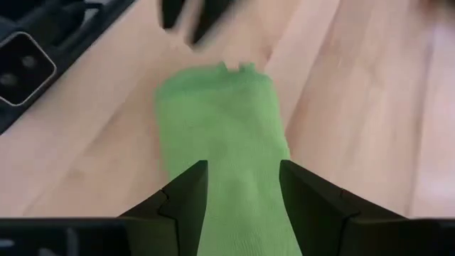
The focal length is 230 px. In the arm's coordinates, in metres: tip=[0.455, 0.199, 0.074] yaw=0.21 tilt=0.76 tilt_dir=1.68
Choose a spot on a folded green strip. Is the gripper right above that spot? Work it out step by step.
Folded green strip: at (224, 135)
Where the gripper would land: (229, 190)
Gap right in the picture: about -0.005 m
Gap up in the picture: about 0.043 m
Picture right, in the arm's axes = (cos(yaw), sin(yaw)) = (cos(0.21), sin(0.21)) = (0.978, 0.208)
Picture up, in the arm's axes = (-sin(yaw), cos(yaw)) = (-0.208, 0.978)
Move = gap right * picture right + gap up * picture up = -0.005 * (0.978, 0.208) + 0.043 * (-0.208, 0.978) = (-0.014, 0.041) m
Target = tip + move = (0.455, 0.199) + (-0.014, 0.041) = (0.441, 0.240) m
Distance to move = sqrt((-0.014)^2 + 0.041^2) = 0.043 m
Lined up (within 0.02 m)? 0.043 >= 0.02, so no
